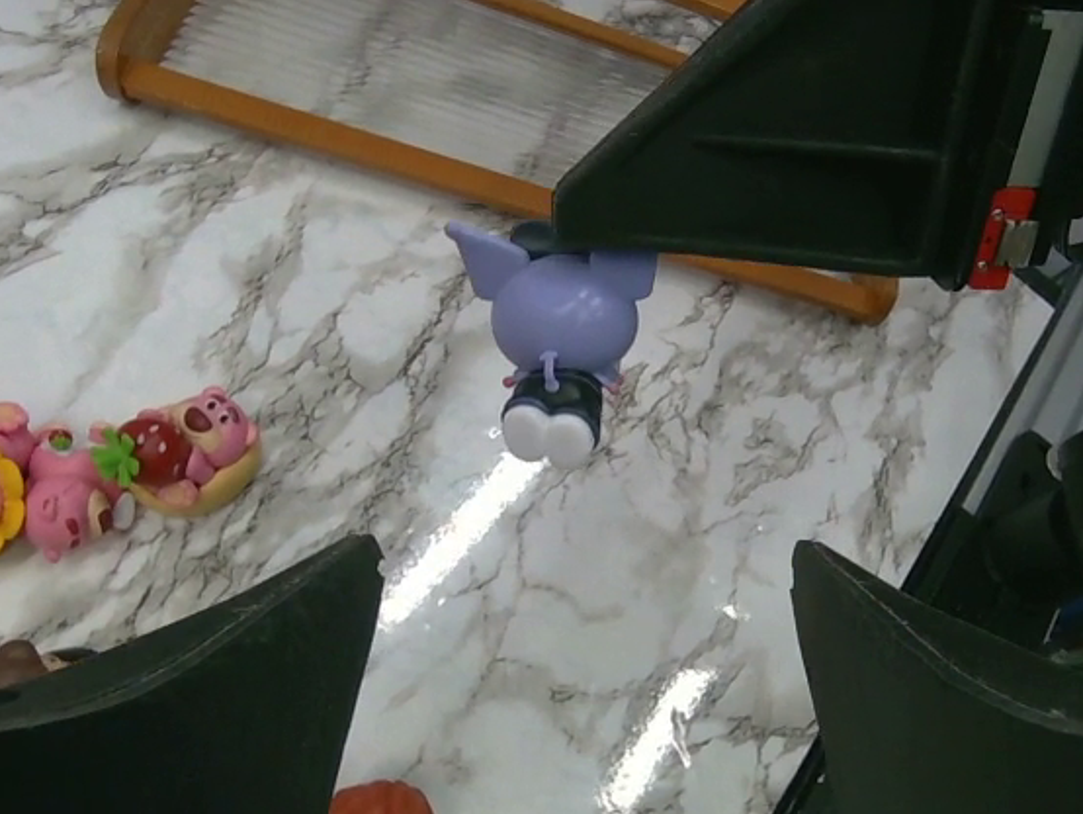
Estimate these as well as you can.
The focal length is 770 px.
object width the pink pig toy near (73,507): 1.7 inches
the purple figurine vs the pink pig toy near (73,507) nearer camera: The purple figurine
